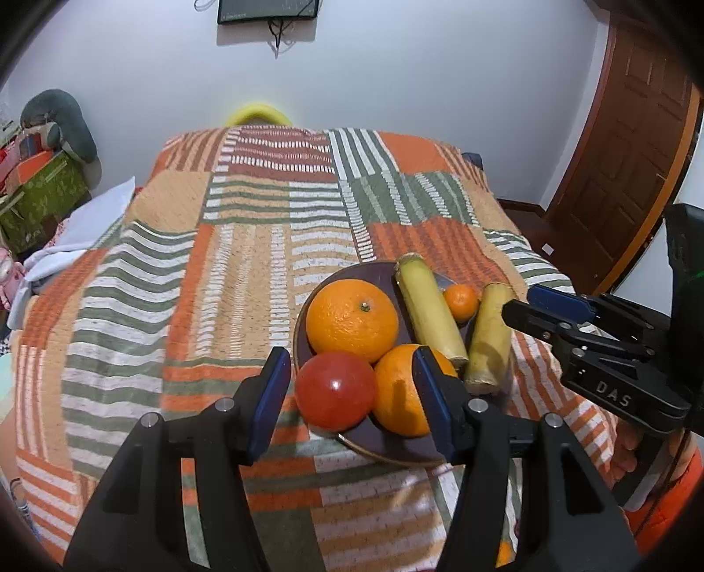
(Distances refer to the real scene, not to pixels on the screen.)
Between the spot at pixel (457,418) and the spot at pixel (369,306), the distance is 12 cm.
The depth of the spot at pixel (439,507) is 13 cm.
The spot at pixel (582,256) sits 145 cm from the camera.
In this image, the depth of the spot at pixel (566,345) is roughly 11 cm.
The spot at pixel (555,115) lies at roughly 117 cm from the camera.
